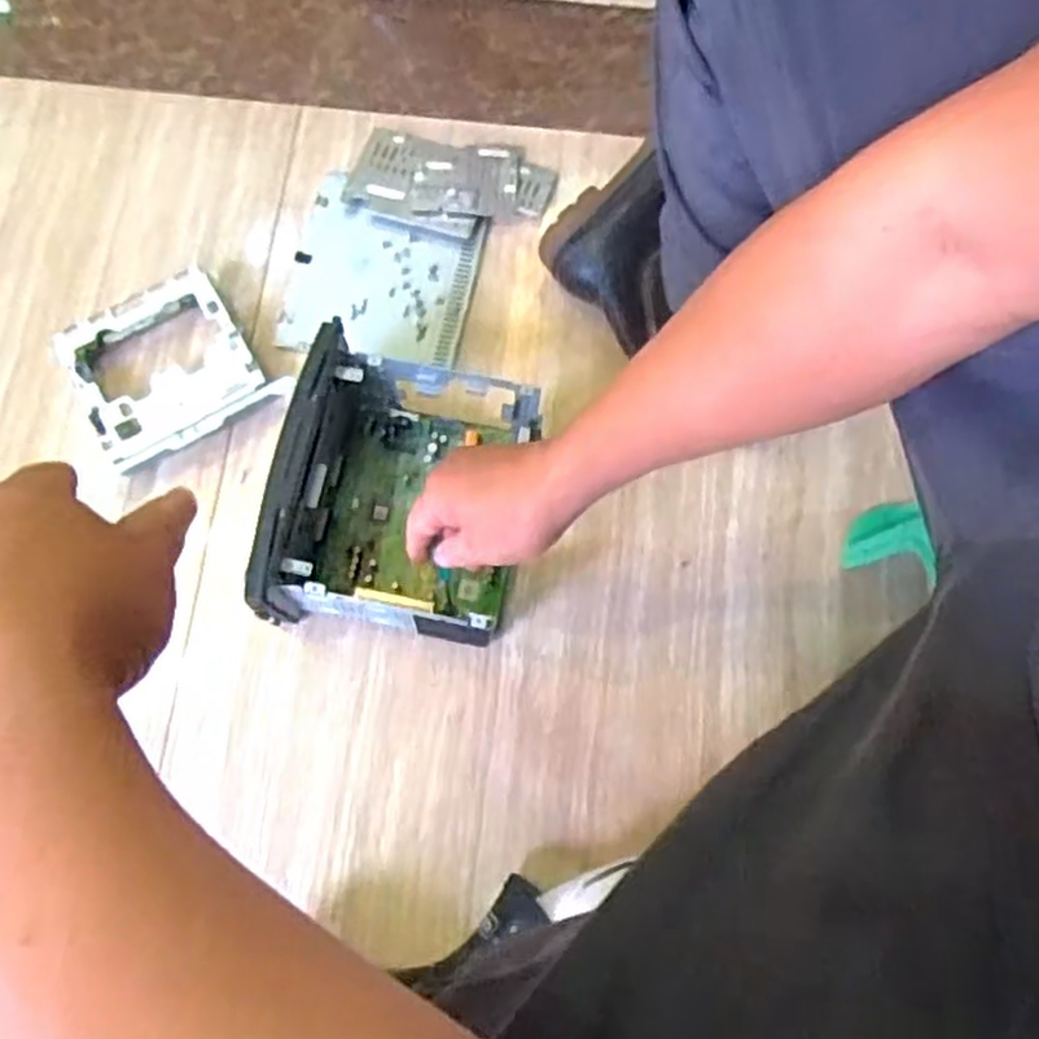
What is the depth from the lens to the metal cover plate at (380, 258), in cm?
78.1
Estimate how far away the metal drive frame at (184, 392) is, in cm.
72.9
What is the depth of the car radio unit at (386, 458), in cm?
65.9
